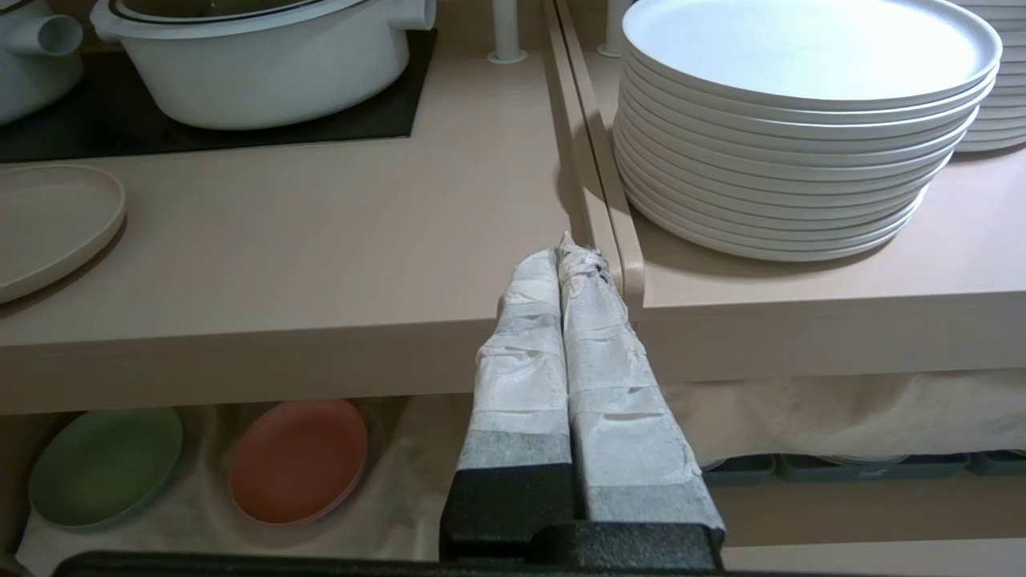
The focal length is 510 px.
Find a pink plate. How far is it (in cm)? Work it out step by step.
Location: (297, 459)
Edge pixels: (228, 465), (367, 459)
Size in pixels = sqrt((367 - 228)^2 + (465 - 459)^2) = 139 px
Actual size: about 19.6 cm
Depth = focal length * actual size / size in pixels = 510 * 19.6 / 139 = 71.9 cm
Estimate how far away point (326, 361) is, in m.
0.384
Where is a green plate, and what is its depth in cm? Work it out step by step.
Location: (104, 465)
Edge pixels: (31, 474), (179, 466)
Size in pixels = sqrt((179 - 31)^2 + (474 - 466)^2) = 148 px
Actual size: about 19.6 cm
Depth = focal length * actual size / size in pixels = 510 * 19.6 / 148 = 67.5 cm
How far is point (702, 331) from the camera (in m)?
0.363
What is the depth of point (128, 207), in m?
0.469
